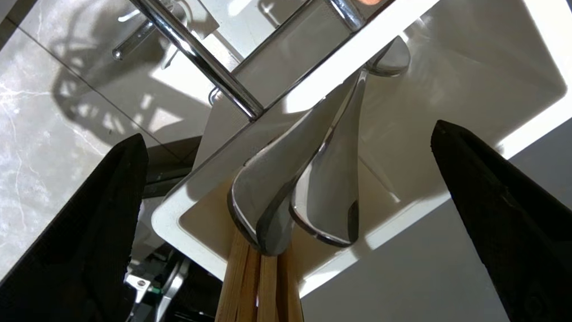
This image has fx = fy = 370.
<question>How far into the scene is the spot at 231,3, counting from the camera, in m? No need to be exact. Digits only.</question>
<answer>0.68</answer>
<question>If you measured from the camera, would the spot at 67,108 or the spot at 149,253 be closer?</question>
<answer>spot at 149,253</answer>
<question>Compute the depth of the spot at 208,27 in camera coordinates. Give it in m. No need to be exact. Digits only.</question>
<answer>0.69</answer>
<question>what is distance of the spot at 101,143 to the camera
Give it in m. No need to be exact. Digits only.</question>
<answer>0.76</answer>
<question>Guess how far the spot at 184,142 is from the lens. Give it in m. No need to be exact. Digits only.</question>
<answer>0.78</answer>
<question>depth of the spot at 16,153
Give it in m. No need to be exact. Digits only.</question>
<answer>0.74</answer>
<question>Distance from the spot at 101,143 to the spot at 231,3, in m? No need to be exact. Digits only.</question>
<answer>0.40</answer>
